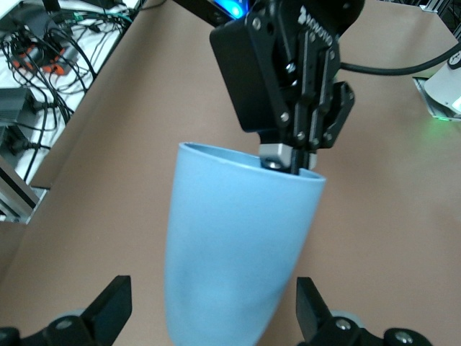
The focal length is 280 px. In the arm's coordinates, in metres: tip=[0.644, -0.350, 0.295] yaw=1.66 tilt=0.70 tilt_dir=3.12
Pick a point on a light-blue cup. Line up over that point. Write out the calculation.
Light-blue cup: at (242, 215)
Going straight down, the gripper lands at: (213, 295)
Gap right in the picture ≈ 0.017 m
Gap up in the picture ≈ 0.039 m
Picture right, in the arm's axes = (cos(yaw), sin(yaw)) = (cos(1.66), sin(1.66)) = (-0.089, 0.996)
Picture up, in the arm's axes = (-sin(yaw), cos(yaw)) = (-0.996, -0.089)
Move = gap right × picture right + gap up × picture up = 0.017 × (-0.089, 0.996) + 0.039 × (-0.996, -0.089) = (-0.040, 0.013) m
New position = tip + move = (0.644, -0.350) + (-0.040, 0.013) = (0.604, -0.337) m
Length of the move = √((-0.040)² + 0.013²) = 0.042 m
Lined up already (within 0.02 m)? 0.042 ≥ 0.02, so no
